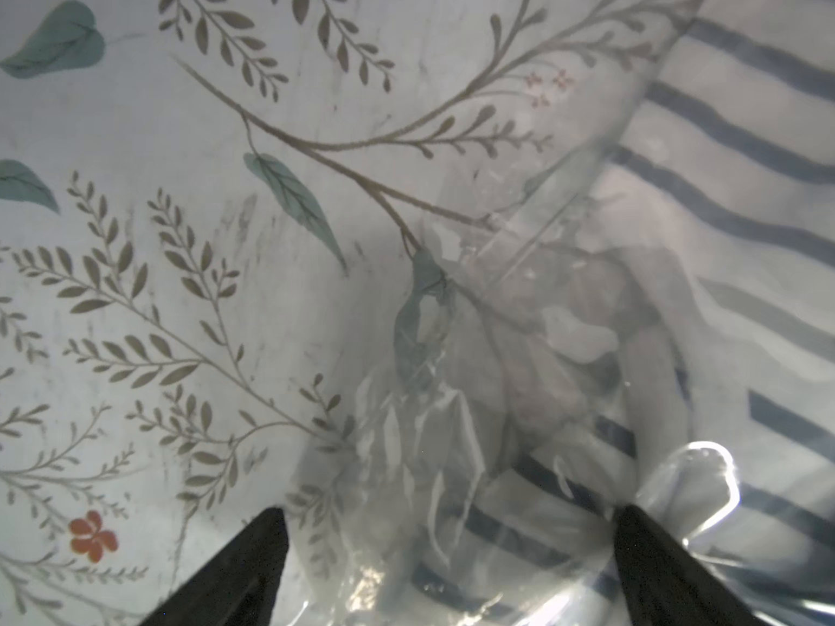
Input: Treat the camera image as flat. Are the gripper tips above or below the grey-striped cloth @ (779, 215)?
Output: Below.
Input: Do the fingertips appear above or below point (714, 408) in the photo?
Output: Below.
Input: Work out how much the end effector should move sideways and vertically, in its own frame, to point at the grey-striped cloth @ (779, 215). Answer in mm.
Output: Right: 84 mm, up: 68 mm.
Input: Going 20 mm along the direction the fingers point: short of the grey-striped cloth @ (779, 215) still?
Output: Yes.
